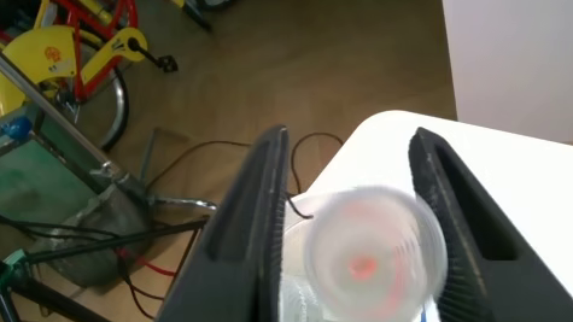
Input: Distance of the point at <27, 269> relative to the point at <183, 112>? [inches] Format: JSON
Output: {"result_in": 54}
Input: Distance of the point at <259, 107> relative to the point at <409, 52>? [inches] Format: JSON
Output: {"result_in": 28}
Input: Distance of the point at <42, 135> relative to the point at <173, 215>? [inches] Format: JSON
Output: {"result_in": 19}
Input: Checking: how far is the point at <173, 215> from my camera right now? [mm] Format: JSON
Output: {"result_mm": 1477}
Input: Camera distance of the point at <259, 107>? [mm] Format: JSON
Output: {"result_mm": 1823}
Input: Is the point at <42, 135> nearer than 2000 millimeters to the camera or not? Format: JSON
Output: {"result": true}
